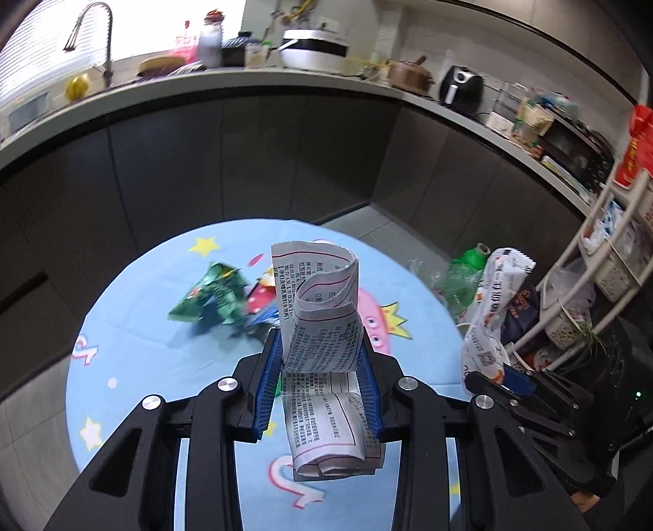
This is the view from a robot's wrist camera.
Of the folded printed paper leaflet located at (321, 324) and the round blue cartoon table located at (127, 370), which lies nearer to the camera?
folded printed paper leaflet
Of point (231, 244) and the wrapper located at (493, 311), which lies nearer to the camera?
wrapper located at (493, 311)
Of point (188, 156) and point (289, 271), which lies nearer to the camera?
point (289, 271)
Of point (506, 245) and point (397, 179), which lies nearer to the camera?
point (506, 245)
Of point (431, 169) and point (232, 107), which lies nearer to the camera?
point (232, 107)
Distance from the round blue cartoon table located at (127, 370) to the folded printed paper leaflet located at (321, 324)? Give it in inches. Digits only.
10.9
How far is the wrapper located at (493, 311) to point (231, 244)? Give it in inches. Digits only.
14.3
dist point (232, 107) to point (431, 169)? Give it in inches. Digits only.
41.7
